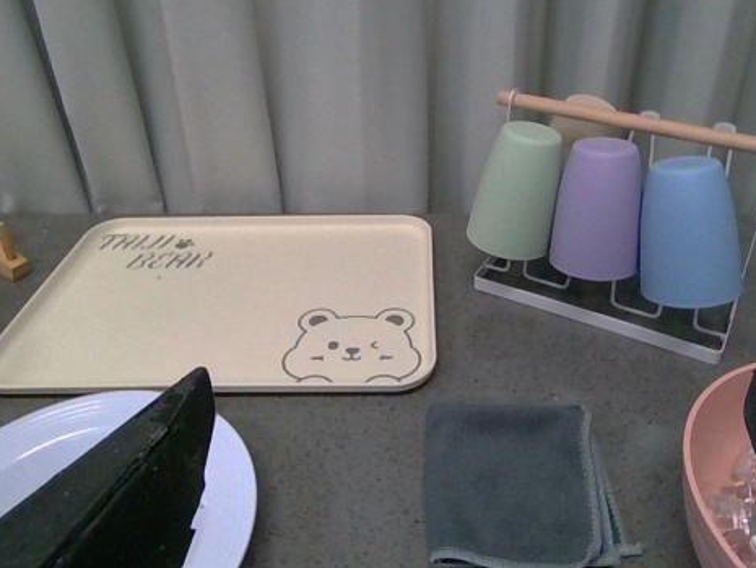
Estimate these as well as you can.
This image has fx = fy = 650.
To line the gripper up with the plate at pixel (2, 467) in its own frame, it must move 0.271 meters down.
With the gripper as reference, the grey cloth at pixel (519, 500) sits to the right.
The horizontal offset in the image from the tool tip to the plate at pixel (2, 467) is 0.278 meters left.
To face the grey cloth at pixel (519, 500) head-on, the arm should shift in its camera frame down.
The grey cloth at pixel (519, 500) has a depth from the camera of 0.421 meters.
